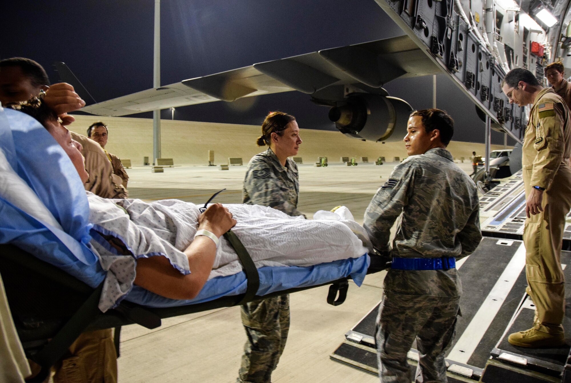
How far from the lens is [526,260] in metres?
2.62

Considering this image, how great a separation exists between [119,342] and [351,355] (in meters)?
1.43

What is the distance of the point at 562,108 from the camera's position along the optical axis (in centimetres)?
264

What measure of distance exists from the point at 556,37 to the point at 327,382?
12928 millimetres

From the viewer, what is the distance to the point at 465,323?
283 cm

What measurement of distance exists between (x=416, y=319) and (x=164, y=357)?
1562 millimetres

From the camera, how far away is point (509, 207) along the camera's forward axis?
5859 millimetres

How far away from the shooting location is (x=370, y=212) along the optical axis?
1.95 metres

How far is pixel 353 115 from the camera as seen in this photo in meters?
6.82

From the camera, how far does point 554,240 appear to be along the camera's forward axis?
2.61m

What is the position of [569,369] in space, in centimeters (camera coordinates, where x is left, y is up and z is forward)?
(-146, -92, 198)

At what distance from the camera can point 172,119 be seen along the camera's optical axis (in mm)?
54219

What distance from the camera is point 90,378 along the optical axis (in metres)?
1.69

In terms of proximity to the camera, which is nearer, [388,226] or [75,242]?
[75,242]

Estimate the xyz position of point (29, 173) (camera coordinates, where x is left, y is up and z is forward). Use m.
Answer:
(0.73, 0.05, 1.11)

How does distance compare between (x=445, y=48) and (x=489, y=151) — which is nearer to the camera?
(x=445, y=48)

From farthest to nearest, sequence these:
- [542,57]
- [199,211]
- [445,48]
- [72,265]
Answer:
1. [542,57]
2. [445,48]
3. [199,211]
4. [72,265]

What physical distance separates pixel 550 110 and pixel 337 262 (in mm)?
1936

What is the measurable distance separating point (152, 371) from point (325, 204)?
22.0 feet

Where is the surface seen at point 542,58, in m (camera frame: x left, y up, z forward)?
(-7.50, 3.87, 11.26)

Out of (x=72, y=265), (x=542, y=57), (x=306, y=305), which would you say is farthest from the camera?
(x=542, y=57)

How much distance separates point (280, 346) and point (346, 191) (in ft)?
33.3

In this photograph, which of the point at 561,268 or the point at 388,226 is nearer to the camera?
the point at 388,226
